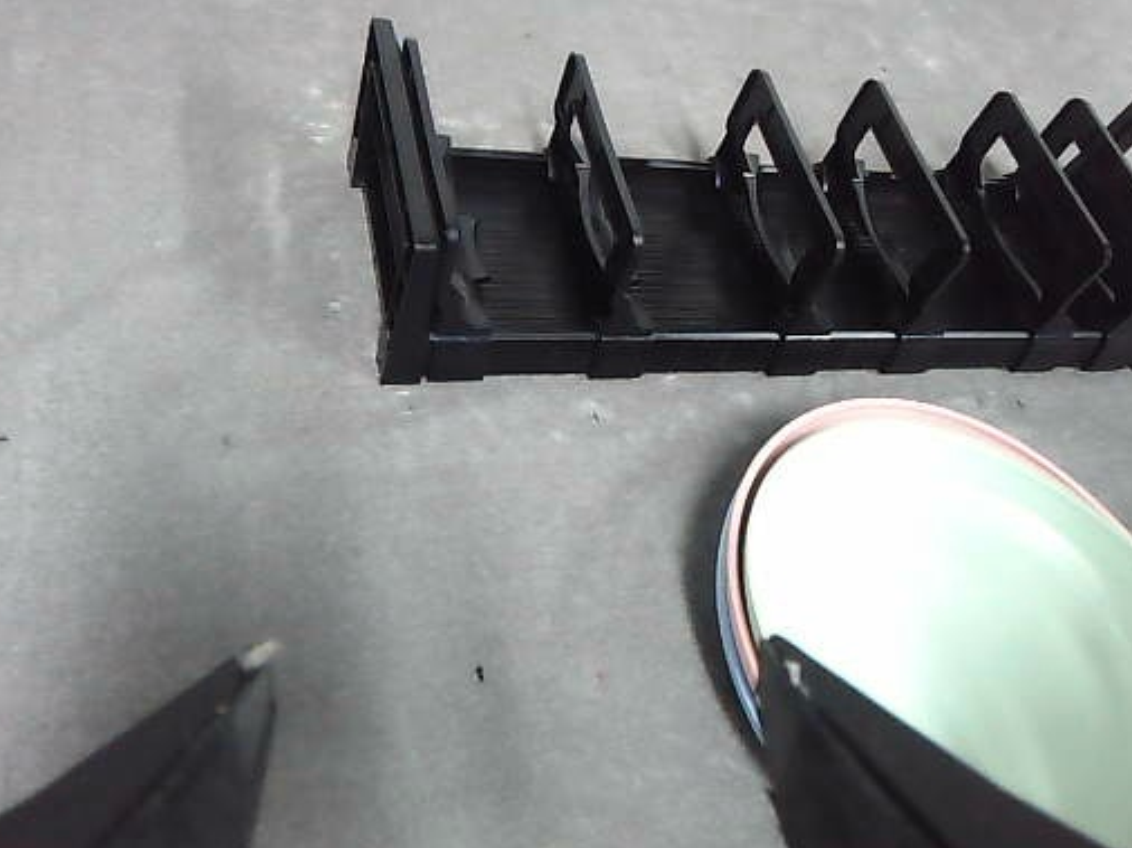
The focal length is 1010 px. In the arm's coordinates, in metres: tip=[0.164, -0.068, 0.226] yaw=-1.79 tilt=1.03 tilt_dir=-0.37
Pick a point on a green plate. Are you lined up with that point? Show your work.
Green plate: pixel (996, 611)
Where the gripper would land if it went straight down: below the image
Error right in the image ≈ 0.244 m
Error up in the image ≈ 0.137 m
Image right, in the arm's axes = (cos(yaw), sin(yaw)) = (cos(-1.79), sin(-1.79)) = (-0.217, -0.976)
Image up, in the arm's axes = (-sin(yaw), cos(yaw)) = (0.976, -0.217)
Move = error right × image right + error up × image up = 0.244 × (-0.217, -0.976) + 0.137 × (0.976, -0.217) = (0.081, -0.268) m
New position = tip + move = (0.164, -0.068) + (0.081, -0.268) = (0.245, -0.336) m
Length of the move = √(0.081² + (-0.268)²) = 0.280 m
Lined up (within 0.02 m)? 0.280 ≥ 0.02, so no
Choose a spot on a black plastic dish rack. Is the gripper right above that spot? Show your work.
Black plastic dish rack: pixel (569, 258)
Where the gripper would land if it went straight down: below the image
Error right in the image ≈ 0.068 m
Error up in the image ≈ 0.280 m
Image right, in the arm's axes = (cos(yaw), sin(yaw)) = (cos(-1.79), sin(-1.79)) = (-0.217, -0.976)
Image up, in the arm's axes = (-sin(yaw), cos(yaw)) = (0.976, -0.217)
Move = error right × image right + error up × image up = 0.068 × (-0.217, -0.976) + 0.280 × (0.976, -0.217) = (0.259, -0.127) m
New position = tip + move = (0.164, -0.068) + (0.259, -0.127) = (0.423, -0.195) m
Length of the move = √(0.259² + (-0.127)²) = 0.288 m
Lined up (within 0.02 m)? 0.288 ≥ 0.02, so no
